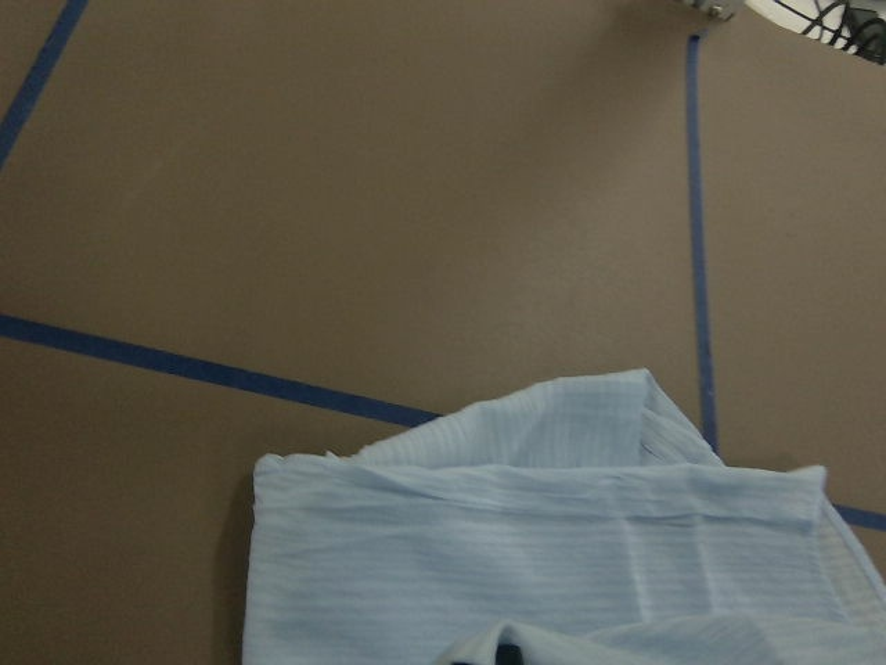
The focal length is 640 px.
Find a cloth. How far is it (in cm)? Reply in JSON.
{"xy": [564, 506], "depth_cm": 32.4}
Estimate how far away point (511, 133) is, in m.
0.413
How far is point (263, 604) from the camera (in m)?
0.271
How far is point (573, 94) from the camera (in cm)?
44.1
